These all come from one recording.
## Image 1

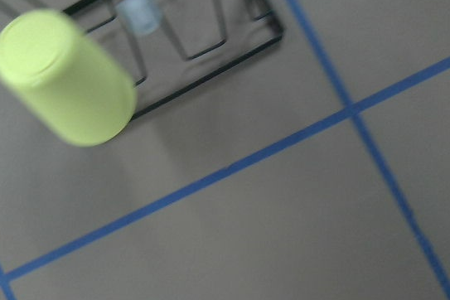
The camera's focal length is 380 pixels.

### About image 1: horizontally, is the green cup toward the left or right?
left

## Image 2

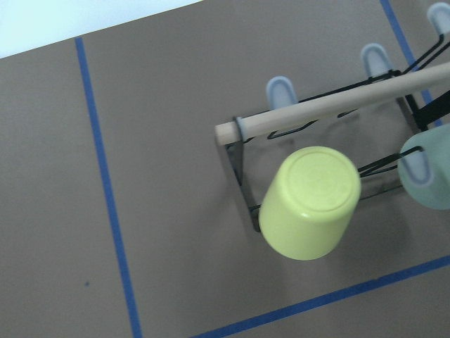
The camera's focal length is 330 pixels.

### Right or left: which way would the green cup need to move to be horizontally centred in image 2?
left

